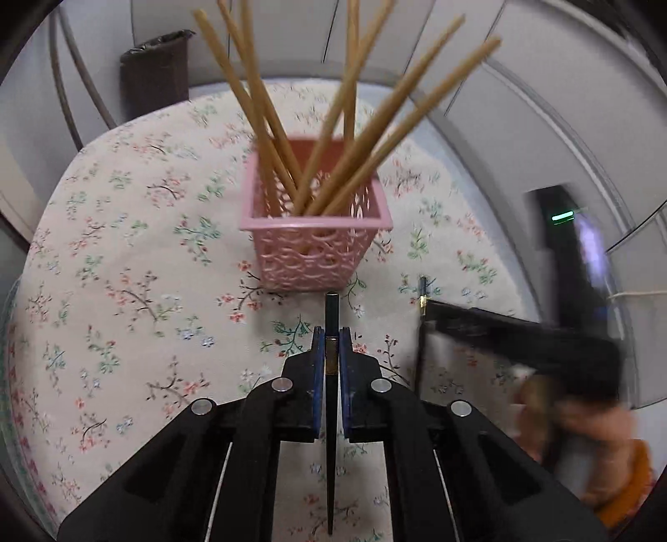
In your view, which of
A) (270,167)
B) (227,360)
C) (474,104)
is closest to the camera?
(270,167)

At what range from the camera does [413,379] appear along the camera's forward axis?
0.194 meters

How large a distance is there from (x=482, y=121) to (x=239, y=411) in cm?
95.1

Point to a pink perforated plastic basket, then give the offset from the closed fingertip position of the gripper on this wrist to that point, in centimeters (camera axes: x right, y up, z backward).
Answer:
(316, 234), offset (-0.9, 5.5, -0.3)

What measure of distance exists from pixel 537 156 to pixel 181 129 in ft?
2.670

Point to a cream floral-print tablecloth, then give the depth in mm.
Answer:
(125, 250), 186 mm

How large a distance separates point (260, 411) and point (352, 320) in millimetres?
147

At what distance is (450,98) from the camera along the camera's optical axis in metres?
0.737

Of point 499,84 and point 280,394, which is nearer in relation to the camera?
point 280,394

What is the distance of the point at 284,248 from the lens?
144 millimetres

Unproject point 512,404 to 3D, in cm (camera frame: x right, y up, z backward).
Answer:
(19.0, -14.1, -19.5)

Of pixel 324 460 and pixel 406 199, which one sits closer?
pixel 324 460

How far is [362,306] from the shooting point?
214mm

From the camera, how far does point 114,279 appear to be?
17.3 cm

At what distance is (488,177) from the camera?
701 mm

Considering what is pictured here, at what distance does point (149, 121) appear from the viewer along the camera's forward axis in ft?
0.835

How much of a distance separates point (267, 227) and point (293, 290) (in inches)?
3.77

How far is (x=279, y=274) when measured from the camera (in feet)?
0.578

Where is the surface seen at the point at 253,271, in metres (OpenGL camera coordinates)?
(-0.068, 0.000, -0.210)
